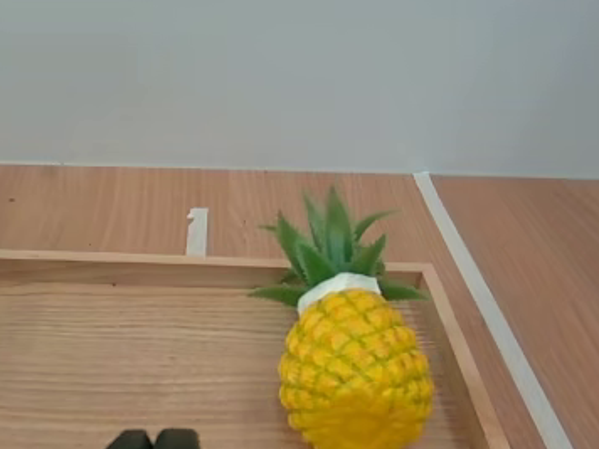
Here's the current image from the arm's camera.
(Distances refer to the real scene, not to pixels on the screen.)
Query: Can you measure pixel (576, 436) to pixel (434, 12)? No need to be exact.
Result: 11 in
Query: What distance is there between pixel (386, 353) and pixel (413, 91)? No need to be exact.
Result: 11 in
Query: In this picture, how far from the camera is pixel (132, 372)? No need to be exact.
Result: 12 in
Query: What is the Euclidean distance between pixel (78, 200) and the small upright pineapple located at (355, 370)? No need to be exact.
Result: 11 in
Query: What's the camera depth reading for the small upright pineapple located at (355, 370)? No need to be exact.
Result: 9 in
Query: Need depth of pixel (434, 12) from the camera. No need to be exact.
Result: 18 in
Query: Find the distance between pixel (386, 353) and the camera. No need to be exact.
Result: 9 in
